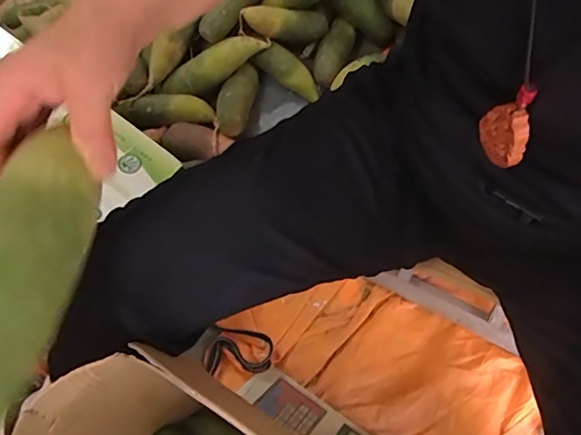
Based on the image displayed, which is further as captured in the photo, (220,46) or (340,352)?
(220,46)

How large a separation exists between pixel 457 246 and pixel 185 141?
0.561 meters

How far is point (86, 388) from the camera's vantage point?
0.359m

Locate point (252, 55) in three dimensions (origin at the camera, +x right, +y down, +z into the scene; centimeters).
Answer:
(-6.7, -29.2, 87.5)

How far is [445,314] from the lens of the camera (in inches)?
27.40

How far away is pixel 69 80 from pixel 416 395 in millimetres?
561

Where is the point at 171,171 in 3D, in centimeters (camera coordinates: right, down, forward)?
(-15.0, -5.9, 62.5)

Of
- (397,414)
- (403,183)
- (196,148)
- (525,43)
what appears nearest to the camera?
(525,43)

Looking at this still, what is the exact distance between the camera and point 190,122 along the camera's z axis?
2.800 feet

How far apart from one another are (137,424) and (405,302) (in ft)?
1.342

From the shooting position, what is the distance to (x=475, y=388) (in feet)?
2.074

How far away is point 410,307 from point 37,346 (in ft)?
1.830

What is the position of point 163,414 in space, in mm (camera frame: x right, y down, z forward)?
(-125, 197, 491)

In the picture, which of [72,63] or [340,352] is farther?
[340,352]

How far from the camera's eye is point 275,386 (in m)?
0.646

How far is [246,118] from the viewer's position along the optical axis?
84.1 cm

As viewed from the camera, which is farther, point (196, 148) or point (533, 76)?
point (196, 148)

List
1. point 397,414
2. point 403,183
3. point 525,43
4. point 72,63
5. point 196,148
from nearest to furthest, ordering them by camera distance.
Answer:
point 525,43, point 72,63, point 403,183, point 397,414, point 196,148

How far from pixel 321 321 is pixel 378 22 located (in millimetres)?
566

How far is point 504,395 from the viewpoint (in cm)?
63.1

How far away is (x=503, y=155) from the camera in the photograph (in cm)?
28.3

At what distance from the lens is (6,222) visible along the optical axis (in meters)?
0.258

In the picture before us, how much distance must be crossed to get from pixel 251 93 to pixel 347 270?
0.518m
